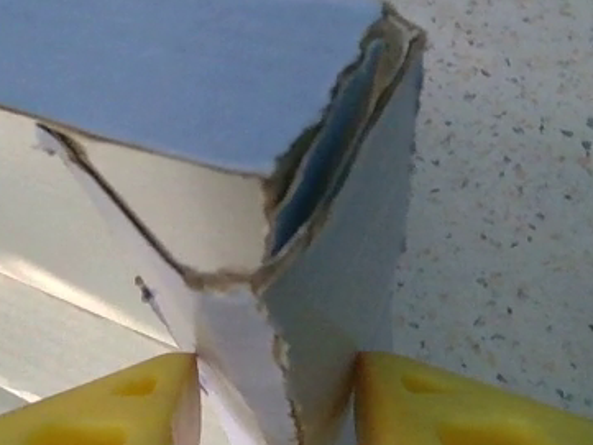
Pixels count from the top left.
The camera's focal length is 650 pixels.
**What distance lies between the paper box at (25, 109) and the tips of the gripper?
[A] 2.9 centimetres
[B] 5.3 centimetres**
[B]

